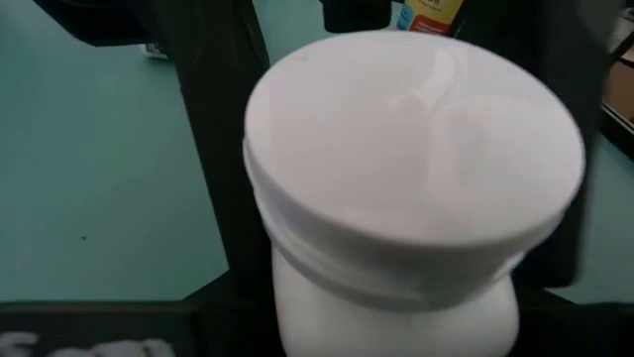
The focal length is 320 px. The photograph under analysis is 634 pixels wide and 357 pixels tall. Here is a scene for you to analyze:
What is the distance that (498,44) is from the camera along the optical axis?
79mm

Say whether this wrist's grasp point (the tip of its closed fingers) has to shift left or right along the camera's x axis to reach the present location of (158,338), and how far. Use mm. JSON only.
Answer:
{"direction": "left", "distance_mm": 28}

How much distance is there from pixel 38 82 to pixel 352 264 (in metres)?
0.241

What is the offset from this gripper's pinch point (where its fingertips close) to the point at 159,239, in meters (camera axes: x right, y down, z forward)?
(-0.085, 0.010, 0.041)

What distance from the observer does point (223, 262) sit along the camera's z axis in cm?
15.1

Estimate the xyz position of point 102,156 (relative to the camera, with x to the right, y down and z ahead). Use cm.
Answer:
(-11.8, -1.3, 17.3)

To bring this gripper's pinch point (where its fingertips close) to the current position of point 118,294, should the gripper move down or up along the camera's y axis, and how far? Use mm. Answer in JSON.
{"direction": "down", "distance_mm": 29}

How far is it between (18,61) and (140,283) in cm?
17.9

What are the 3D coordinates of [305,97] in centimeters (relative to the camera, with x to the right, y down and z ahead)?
(-0.2, -1.6, 6.2)

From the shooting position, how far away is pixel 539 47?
0.203 feet

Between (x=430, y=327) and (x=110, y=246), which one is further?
(x=110, y=246)

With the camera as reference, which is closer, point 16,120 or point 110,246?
point 110,246

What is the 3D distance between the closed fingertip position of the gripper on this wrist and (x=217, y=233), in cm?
7.9

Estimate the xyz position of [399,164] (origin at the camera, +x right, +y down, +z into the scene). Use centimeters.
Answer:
(1.4, -0.3, 5.4)

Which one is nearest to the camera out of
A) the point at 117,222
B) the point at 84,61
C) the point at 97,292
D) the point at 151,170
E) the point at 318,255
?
the point at 318,255

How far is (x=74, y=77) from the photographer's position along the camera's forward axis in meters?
0.205

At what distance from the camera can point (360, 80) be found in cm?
6.5

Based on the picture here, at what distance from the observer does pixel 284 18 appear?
33.0 centimetres

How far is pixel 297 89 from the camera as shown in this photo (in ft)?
0.207

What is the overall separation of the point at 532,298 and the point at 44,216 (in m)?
0.186

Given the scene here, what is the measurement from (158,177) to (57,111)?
0.253 ft

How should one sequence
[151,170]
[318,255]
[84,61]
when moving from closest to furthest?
1. [318,255]
2. [151,170]
3. [84,61]

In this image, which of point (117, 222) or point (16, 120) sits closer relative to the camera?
point (117, 222)

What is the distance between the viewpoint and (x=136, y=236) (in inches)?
5.84

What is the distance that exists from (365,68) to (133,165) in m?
0.155

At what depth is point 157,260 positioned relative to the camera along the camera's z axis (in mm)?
144

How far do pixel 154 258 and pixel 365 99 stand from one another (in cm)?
12.8
